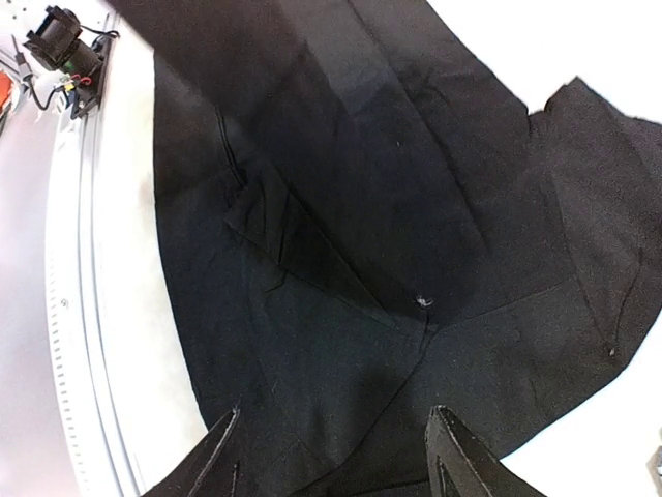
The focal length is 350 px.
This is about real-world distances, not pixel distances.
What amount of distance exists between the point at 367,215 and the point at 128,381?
28.3cm

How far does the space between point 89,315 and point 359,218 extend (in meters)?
0.319

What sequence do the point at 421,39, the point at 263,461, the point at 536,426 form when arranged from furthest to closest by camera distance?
the point at 421,39
the point at 263,461
the point at 536,426

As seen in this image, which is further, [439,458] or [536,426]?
[536,426]

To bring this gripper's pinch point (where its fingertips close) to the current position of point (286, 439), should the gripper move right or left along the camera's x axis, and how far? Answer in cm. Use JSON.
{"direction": "left", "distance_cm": 3.6}

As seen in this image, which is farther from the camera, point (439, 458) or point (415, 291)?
point (415, 291)

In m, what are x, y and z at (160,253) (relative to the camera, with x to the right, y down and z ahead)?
(-0.158, 0.005, 0.299)

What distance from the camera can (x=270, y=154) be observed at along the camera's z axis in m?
0.302

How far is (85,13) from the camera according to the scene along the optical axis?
1.666 ft

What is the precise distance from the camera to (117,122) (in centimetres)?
40.1

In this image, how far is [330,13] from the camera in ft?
1.121

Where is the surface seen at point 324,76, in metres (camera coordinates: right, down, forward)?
(-0.008, -0.168, 0.319)

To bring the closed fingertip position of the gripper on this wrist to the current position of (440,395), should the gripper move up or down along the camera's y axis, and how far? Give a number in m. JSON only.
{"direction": "down", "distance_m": 0.050}

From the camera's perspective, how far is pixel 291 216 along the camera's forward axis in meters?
0.282

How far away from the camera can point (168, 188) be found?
0.322 metres

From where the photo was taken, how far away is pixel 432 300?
9.59 inches

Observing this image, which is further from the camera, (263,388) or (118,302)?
(118,302)

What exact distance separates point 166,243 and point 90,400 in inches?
8.26

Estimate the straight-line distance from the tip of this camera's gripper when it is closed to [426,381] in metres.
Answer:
0.155

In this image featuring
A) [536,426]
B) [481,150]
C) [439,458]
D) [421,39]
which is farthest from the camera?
[421,39]

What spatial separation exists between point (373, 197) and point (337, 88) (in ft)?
0.392

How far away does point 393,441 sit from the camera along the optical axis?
0.221 m

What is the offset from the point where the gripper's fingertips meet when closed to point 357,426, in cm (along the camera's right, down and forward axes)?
(1.6, 7.5, 13.6)

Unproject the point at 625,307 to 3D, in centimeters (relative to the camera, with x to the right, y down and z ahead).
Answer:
(21.5, 4.4, 19.5)

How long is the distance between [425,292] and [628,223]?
176 mm

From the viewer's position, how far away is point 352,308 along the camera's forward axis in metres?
0.255

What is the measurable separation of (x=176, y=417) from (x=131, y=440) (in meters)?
0.073
